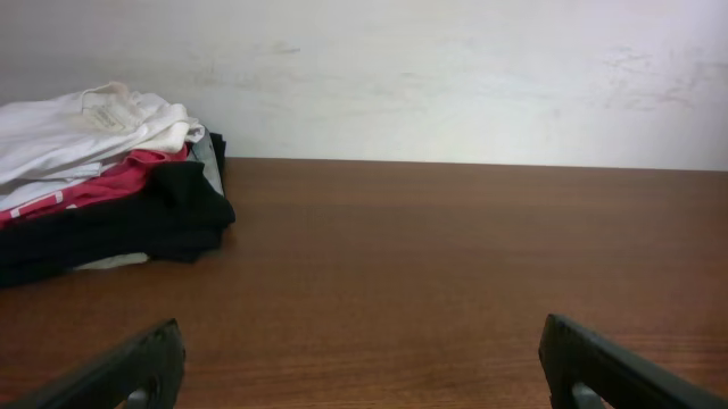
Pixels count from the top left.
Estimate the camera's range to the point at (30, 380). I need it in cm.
25.7 cm.
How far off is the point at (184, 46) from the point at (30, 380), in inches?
17.4 in.
